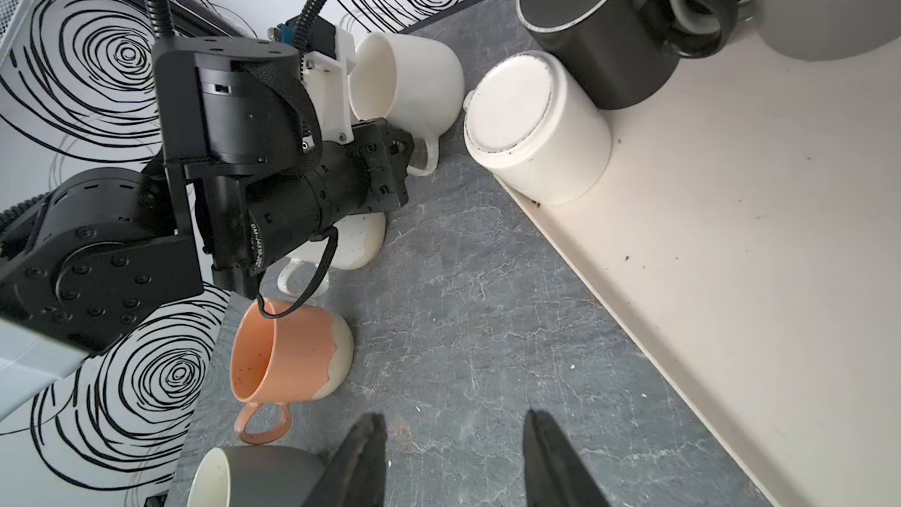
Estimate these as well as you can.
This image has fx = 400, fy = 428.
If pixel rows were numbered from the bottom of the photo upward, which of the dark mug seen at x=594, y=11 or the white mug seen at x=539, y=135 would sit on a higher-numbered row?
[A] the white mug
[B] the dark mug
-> B
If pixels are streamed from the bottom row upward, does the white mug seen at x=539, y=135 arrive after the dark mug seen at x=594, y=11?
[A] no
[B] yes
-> A
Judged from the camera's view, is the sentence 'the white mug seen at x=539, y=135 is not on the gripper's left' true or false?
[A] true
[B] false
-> A
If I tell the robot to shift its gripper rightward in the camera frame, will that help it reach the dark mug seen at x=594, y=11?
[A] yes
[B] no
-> A
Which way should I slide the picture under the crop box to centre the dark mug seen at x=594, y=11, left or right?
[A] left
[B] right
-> A
